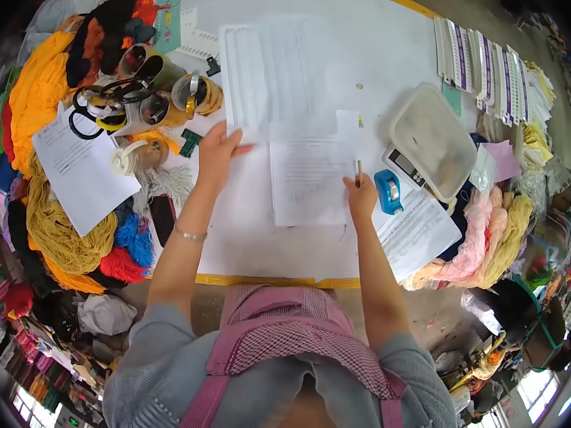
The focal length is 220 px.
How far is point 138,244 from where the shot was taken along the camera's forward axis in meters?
0.551

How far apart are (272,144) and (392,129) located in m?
0.283

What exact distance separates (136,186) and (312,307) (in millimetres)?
525

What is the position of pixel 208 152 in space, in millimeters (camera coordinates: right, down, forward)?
(-129, -105, 343)

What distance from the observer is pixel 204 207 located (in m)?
0.350

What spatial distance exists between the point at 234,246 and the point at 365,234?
0.361 metres

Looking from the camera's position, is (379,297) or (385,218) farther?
(385,218)

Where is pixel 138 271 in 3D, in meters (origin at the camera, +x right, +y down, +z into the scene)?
(-0.450, 0.170, 0.540)

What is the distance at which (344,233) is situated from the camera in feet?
2.022

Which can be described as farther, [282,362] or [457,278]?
[457,278]

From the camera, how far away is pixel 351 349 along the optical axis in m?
0.231

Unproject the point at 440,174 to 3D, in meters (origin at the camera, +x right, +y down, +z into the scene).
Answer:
(0.447, -0.120, 0.511)

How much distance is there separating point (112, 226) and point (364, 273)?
1.994 ft

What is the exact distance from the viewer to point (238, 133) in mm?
387

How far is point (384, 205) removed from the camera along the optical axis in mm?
555

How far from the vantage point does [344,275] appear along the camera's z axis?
0.664m

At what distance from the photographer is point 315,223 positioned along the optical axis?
1.954 ft

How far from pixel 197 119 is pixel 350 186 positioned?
1.386ft

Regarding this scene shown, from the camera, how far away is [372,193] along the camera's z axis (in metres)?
0.494

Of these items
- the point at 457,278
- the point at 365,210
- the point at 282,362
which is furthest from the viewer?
the point at 457,278

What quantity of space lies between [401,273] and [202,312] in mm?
1718

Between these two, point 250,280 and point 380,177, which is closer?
point 380,177

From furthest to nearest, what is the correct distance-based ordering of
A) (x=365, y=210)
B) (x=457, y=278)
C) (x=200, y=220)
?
1. (x=457, y=278)
2. (x=365, y=210)
3. (x=200, y=220)
